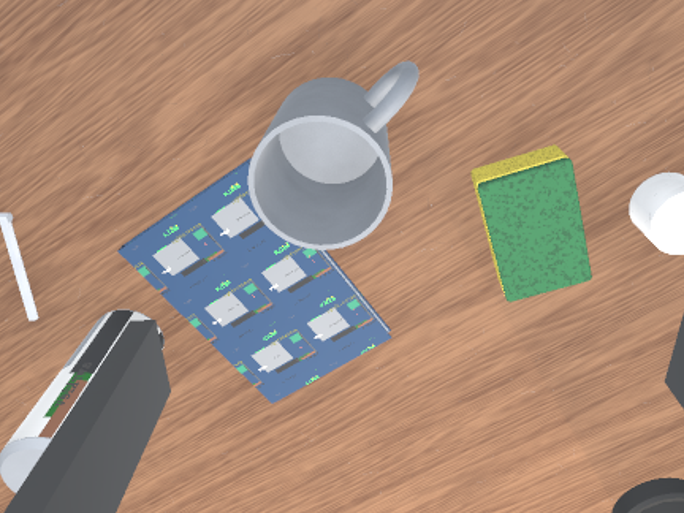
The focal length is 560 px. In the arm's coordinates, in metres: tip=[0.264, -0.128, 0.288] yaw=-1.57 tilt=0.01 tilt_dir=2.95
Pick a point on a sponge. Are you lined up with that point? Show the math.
Sponge: at (532, 222)
Going straight down, the gripper lands at: (389, 110)
Error right in the picture ≈ 0.097 m
Error up in the picture ≈ -0.088 m
Picture right, in the arm's axes = (cos(yaw), sin(yaw)) = (cos(-1.57), sin(-1.57)) = (0.001, -1.000)
Picture up, in the arm's axes = (-sin(yaw), cos(yaw)) = (1.000, 0.001)
Move = error right × picture right + error up × picture up = 0.097 × (0.001, -1.000) + (-0.088) × (1.000, 0.001) = (-0.088, -0.097) m
New position = tip + move = (0.264, -0.128) + (-0.088, -0.097) = (0.176, -0.225) m
Length of the move = √((-0.088)² + (-0.097)²) = 0.131 m
Lined up (within 0.02 m)? 0.131 ≥ 0.02, so no
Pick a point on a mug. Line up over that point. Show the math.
Mug: at (330, 162)
Going straight down, the gripper lands at: (389, 110)
Error right in the picture ≈ -0.037 m
Error up in the picture ≈ -0.055 m
Picture right, in the arm's axes = (cos(yaw), sin(yaw)) = (cos(-1.57), sin(-1.57)) = (0.001, -1.000)
Picture up, in the arm's axes = (-sin(yaw), cos(yaw)) = (1.000, 0.001)
Move = error right × picture right + error up × picture up = -0.037 × (0.001, -1.000) + (-0.055) × (1.000, 0.001) = (-0.055, 0.037) m
New position = tip + move = (0.264, -0.128) + (-0.055, 0.037) = (0.209, -0.091) m
Length of the move = √((-0.055)² + 0.037²) = 0.066 m
Lined up before the move (within 0.02 m)? 0.066 ≥ 0.02, so no
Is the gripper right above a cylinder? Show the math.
Cylinder: at (675, 212)
Going straight down, the gripper lands at: (389, 110)
Error right in the picture ≈ 0.189 m
Error up in the picture ≈ -0.081 m
Picture right, in the arm's axes = (cos(yaw), sin(yaw)) = (cos(-1.57), sin(-1.57)) = (0.001, -1.000)
Picture up, in the arm's axes = (-sin(yaw), cos(yaw)) = (1.000, 0.001)
Move = error right × picture right + error up × picture up = 0.189 × (0.001, -1.000) + (-0.081) × (1.000, 0.001) = (-0.081, -0.189) m
New position = tip + move = (0.264, -0.128) + (-0.081, -0.189) = (0.183, -0.317) m
Length of the move = √((-0.081)² + (-0.189)²) = 0.206 m
Lined up (within 0.02 m)? 0.206 ≥ 0.02, so no
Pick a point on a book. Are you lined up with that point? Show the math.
Book: at (255, 290)
Going straight down, the gripper lands at: (389, 110)
Error right in the picture ≈ -0.096 m
Error up in the picture ≈ -0.152 m
Picture right, in the arm's axes = (cos(yaw), sin(yaw)) = (cos(-1.57), sin(-1.57)) = (0.001, -1.000)
Picture up, in the arm's axes = (-sin(yaw), cos(yaw)) = (1.000, 0.001)
Move = error right × picture right + error up × picture up = -0.096 × (0.001, -1.000) + (-0.152) × (1.000, 0.001) = (-0.152, 0.096) m
New position = tip + move = (0.264, -0.128) + (-0.152, 0.096) = (0.112, -0.032) m
Length of the move = √((-0.152)² + 0.096²) = 0.180 m
Lined up (within 0.02 m)? 0.180 ≥ 0.02, so no
